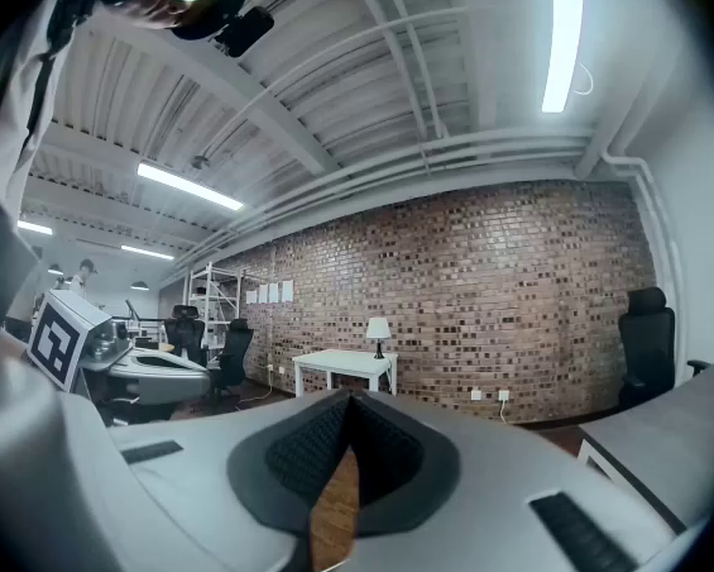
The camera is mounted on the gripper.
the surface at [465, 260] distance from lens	1.6m.
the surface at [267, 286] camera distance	2.6m.
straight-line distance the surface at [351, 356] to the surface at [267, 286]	1.7m.
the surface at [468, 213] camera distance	1.6m.
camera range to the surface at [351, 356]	1.7m.
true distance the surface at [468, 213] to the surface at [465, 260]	0.5m.
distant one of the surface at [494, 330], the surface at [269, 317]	The surface at [269, 317].
